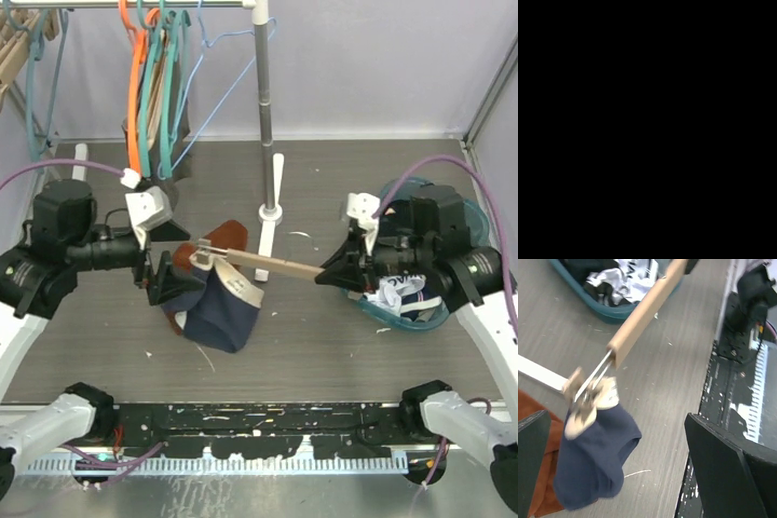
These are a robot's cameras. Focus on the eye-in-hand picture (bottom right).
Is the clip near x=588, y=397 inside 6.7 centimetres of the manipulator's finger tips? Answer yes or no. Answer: yes
